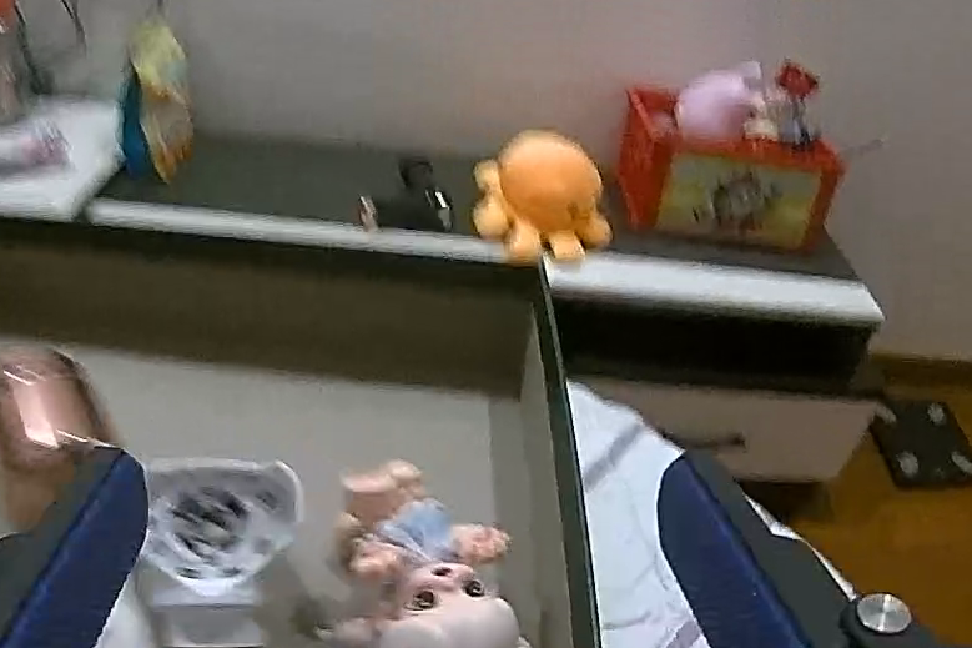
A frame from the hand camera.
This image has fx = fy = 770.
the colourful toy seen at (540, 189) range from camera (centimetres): 100
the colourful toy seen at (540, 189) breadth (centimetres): 16
